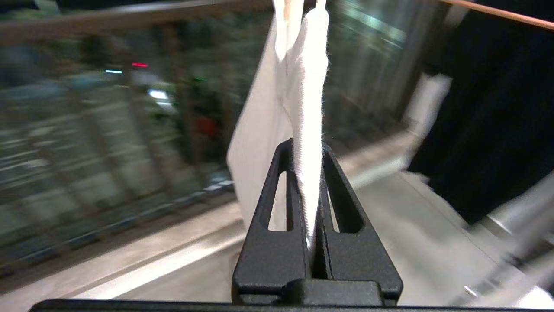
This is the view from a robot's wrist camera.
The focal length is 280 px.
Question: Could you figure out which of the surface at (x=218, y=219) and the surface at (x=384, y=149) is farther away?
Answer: the surface at (x=384, y=149)

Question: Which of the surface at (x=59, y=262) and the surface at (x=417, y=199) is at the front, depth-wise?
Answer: the surface at (x=59, y=262)

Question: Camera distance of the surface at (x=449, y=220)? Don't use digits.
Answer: one hundred fifty-six centimetres

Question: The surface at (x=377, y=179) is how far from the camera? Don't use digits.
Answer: one hundred seventy-four centimetres

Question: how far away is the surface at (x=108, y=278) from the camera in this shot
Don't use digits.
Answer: one hundred two centimetres

